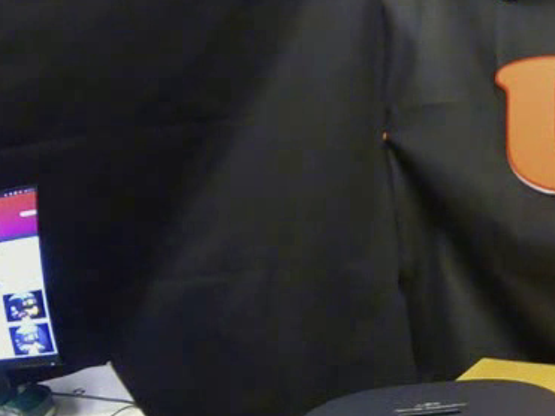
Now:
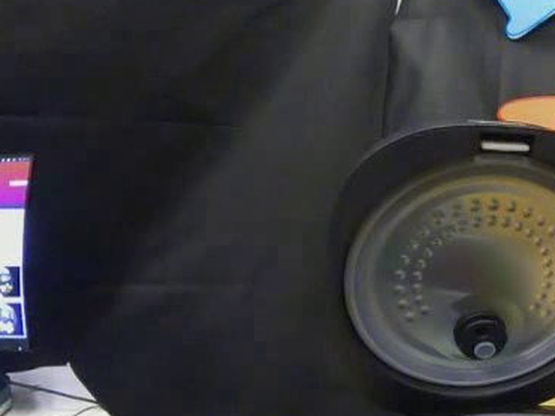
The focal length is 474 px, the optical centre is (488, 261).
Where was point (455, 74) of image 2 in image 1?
[451, 40]
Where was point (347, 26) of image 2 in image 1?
[337, 3]
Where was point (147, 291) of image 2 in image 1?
[170, 288]
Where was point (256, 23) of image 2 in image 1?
[240, 15]
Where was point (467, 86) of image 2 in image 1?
[464, 52]
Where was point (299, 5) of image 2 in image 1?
out of view
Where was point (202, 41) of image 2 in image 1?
[188, 41]
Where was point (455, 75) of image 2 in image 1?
[451, 42]
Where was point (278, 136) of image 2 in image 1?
[279, 124]
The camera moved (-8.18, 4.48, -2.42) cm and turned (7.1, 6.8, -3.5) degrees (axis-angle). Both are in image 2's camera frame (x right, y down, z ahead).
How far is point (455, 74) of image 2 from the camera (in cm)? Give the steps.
In image 1: (451, 40)
Lens distortion: too large to triangulate
Depth ≈ 92.8 cm
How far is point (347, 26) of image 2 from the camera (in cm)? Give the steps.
In image 1: (337, 3)
Lens distortion: too large to triangulate
Depth ≈ 90.9 cm
